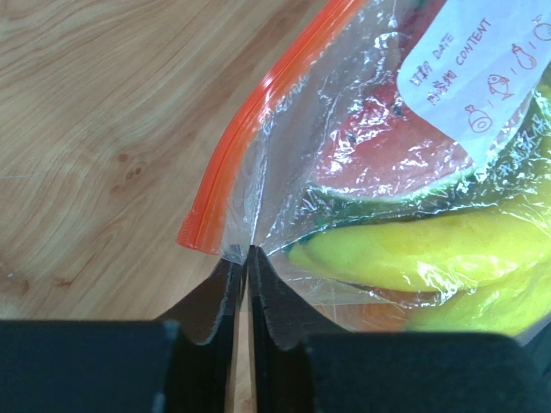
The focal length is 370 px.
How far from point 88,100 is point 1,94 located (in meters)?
0.044

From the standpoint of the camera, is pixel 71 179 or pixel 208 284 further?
pixel 71 179

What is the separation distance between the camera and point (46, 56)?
0.647ft

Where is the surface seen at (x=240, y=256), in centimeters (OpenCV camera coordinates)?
(-1.3, 1.8, 13.8)

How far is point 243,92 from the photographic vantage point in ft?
0.793

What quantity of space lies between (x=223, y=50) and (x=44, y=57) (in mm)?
104

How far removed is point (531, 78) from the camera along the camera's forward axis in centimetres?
17.4

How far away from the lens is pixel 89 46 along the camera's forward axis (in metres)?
0.206

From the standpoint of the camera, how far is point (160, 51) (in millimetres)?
222

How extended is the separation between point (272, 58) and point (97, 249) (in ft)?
0.541

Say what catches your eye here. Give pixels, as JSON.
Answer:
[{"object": "zip-top bag", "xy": [410, 180]}]

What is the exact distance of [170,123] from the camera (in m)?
0.223

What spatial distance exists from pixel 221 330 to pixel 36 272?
0.559ft

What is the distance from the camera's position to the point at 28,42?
7.63 inches

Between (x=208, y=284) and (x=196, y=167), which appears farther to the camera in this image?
(x=196, y=167)

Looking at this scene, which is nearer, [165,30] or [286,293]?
[286,293]

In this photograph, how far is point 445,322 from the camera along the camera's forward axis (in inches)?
7.51

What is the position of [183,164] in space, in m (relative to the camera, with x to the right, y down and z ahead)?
(-0.057, -0.026, 0.226)
